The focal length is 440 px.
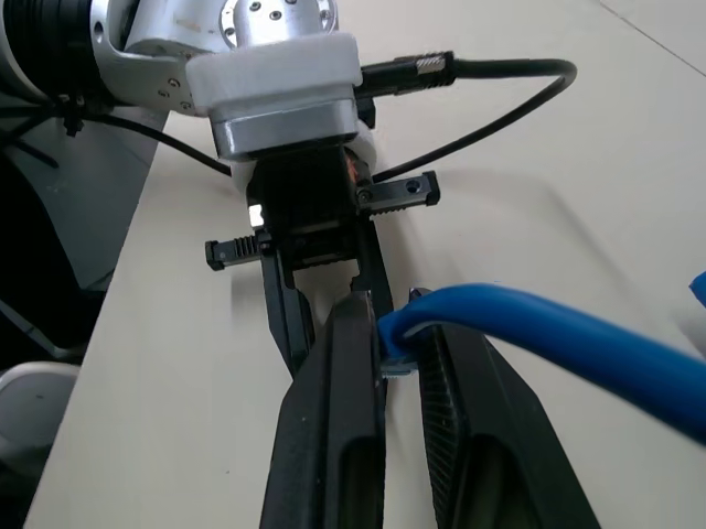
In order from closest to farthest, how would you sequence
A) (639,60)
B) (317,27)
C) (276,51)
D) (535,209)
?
1. (276,51)
2. (317,27)
3. (535,209)
4. (639,60)

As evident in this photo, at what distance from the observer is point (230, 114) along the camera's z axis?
0.111 m

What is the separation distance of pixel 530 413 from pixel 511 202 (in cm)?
18.8

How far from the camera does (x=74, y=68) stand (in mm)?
196

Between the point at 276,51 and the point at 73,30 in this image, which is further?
the point at 73,30

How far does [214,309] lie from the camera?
21.0 centimetres

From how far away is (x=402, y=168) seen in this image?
0.244 m

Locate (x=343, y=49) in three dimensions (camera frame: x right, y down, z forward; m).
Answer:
(-0.001, -0.056, 0.111)

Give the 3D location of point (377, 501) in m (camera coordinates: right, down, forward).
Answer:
(0.004, 0.034, 0.062)

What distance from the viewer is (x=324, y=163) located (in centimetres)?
16.0

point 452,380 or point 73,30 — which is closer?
point 452,380

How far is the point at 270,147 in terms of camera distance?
0.371 ft

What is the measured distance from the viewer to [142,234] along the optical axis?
0.249 meters

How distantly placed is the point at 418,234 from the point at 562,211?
0.077m

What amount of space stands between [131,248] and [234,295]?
0.076 metres

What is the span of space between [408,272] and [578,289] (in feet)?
0.257

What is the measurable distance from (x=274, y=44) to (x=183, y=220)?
16.4cm

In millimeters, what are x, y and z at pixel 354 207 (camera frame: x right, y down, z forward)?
(3, -21, 163)

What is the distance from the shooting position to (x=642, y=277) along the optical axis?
199 millimetres

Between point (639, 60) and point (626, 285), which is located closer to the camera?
point (626, 285)

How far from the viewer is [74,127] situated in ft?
0.749

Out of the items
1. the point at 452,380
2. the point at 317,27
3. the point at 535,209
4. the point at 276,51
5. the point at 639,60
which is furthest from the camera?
the point at 639,60
